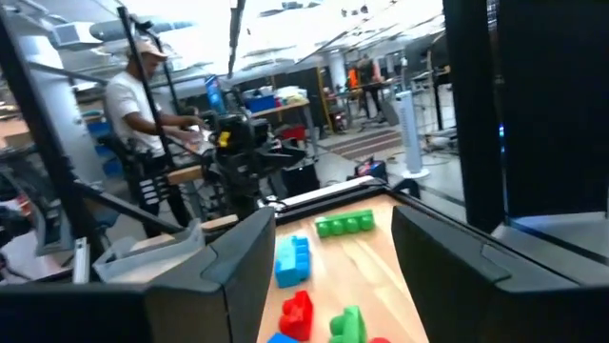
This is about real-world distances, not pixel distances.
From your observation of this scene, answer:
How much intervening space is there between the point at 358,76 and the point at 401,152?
57.28 inches

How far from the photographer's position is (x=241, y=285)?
0.227 feet

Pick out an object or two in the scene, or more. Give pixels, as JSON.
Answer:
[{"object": "person", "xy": [143, 105]}]

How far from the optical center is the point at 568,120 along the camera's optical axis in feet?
6.08

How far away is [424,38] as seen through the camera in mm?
3862

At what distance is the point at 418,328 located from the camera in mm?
370

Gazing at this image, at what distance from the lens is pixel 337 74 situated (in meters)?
4.73

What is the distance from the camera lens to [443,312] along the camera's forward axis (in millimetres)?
74

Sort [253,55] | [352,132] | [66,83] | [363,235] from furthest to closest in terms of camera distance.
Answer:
1. [352,132]
2. [253,55]
3. [66,83]
4. [363,235]

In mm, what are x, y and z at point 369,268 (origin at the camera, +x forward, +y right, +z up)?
(510, 109, -160)

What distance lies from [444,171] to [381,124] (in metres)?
1.71

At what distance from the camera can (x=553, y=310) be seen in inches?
1.74

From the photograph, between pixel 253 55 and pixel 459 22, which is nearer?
pixel 459 22

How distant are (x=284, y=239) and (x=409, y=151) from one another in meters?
3.19

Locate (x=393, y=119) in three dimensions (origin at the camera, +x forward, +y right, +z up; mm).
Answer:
(4709, 1371, 785)

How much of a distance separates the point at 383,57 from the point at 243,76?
2.08 meters

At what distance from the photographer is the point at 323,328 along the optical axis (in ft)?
1.34

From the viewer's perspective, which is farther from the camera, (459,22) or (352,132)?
(352,132)
